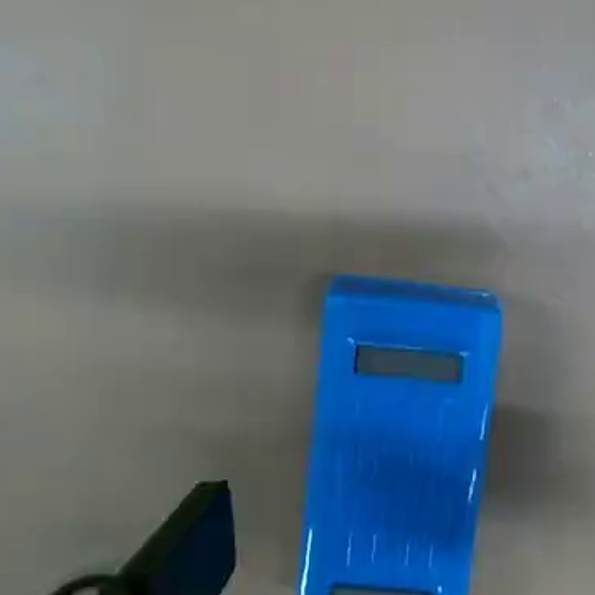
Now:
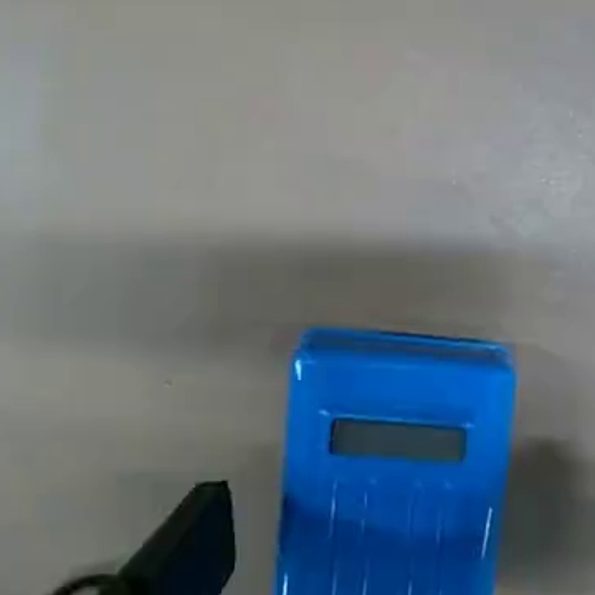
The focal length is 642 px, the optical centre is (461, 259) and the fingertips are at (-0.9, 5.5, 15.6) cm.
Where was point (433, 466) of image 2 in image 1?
[435, 386]
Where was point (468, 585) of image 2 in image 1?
[460, 496]
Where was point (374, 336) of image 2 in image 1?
[389, 282]
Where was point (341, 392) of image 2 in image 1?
[363, 324]
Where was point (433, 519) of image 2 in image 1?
[434, 432]
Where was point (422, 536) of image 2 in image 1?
[425, 448]
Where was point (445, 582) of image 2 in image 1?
[442, 493]
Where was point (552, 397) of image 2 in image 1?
[536, 354]
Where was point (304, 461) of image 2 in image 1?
[334, 381]
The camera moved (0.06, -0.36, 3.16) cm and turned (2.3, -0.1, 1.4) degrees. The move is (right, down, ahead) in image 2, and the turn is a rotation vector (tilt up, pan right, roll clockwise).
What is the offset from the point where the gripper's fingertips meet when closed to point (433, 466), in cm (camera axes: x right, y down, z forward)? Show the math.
Same point in image 1: (435, 386)
Lens distortion: small
With the camera's turn undone = (435, 386) rotated by (-2.3, 0.1, -1.4) degrees = (439, 414)
Parallax in y = 414 − 466 = -52 px
Pixels from centre = 414 − 259 = 155 px
Depth = (focal length × move down − pixels from centre × move ahead) / parallax = (642 × (-0.36) − 155 × 3.16) / (-52) = (-231.12 − 489.8) / (-52) = -720.92 / (-52) = 13.9 cm
Right of the camera = (x − centre x) × depth / focal length = (433 − 461) × 13.9 / 642 = -0.6 cm
Down from the camera = (y − centre y) × depth / focal length = (466 − 259) × 13.9 / 642 = 4.5 cm
Offset = (right, down, depth) − fingertips = (-0.6, 4.5, 13.9) − (-0.9, 5.5, 15.6) = (0.3, -1.0, -1.7) cm
Between the fingers? maybe
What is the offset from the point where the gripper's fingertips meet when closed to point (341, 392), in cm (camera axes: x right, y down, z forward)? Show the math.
Same point in image 1: (363, 324)
Lens distortion: small
With the camera's turn undone = (363, 324) rotated by (-2.3, 0.1, -1.4) degrees = (366, 353)
Parallax in y = 353 − 392 = -39 px
Pixels from centre = 353 − 259 = 94 px
Depth = (focal length × move down − pixels from centre × move ahead) / parallax = (642 × (-0.36) − 94 × 3.16) / (-39) = (-231.12 − 297.04) / (-39) = -528.16 / (-39) = 13.5 cm
Right of the camera = (x − centre x) × depth / focal length = (341 − 461) × 13.5 / 642 = -2.5 cm
Down from the camera = (y − centre y) × depth / focal length = (392 − 259) × 13.5 / 642 = 2.8 cm
Offset = (right, down, depth) − fingertips = (-2.5, 2.8, 13.5) − (-0.9, 5.5, 15.6) = (-1.6, -2.7, -2.1) cm
Between the fingers? no
